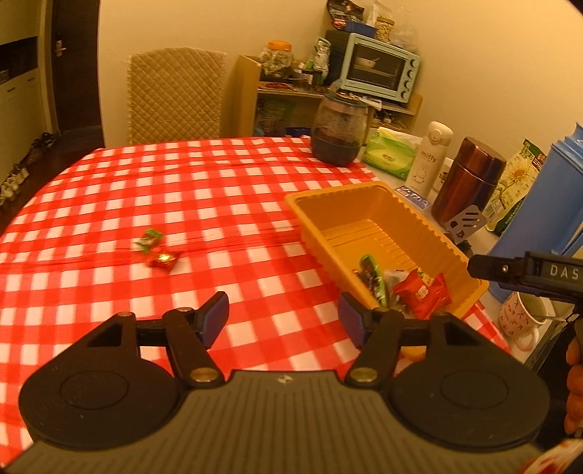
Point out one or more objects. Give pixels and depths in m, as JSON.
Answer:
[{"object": "checked desk", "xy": [182, 182], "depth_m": 0.481}, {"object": "yellow tray", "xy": [386, 233], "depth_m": 0.461}]

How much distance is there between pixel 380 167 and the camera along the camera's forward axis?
667 mm

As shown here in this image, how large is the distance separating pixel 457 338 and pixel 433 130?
55.4 centimetres

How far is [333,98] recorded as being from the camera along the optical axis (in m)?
0.555

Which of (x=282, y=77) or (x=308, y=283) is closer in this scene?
(x=308, y=283)

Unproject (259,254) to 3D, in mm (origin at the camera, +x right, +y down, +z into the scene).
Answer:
(-34, 34, 380)

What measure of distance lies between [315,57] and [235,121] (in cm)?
52.7

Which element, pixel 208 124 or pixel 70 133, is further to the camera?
pixel 70 133

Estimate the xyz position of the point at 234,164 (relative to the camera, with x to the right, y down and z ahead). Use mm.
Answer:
(-103, -138, 553)

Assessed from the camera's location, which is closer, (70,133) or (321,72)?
(321,72)

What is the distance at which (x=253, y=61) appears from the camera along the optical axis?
0.944 meters

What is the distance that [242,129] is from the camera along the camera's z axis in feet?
3.894

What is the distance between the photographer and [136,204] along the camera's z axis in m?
0.418

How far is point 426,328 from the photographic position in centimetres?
8.4

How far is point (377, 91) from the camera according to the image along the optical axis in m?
1.197

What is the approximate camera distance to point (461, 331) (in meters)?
0.074

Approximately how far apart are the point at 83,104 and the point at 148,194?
2.835m

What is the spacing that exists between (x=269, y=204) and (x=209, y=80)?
0.863 metres
